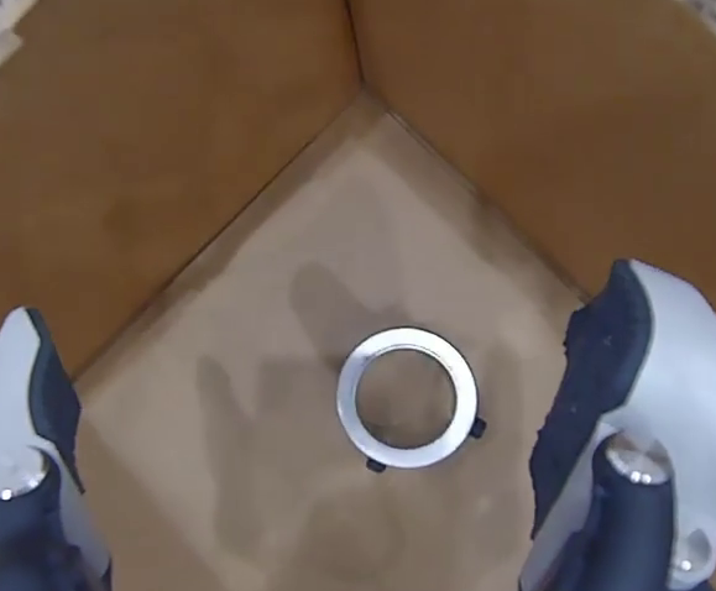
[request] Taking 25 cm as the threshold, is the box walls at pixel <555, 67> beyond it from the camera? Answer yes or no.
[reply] no
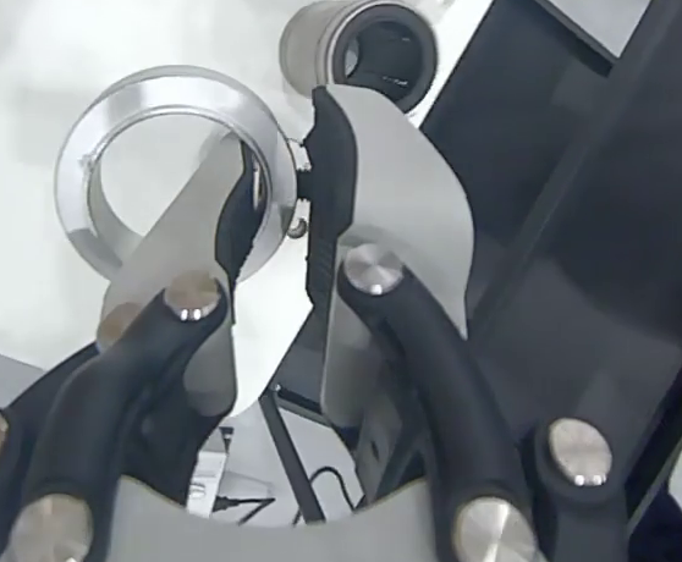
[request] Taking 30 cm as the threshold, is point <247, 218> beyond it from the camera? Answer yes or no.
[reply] no
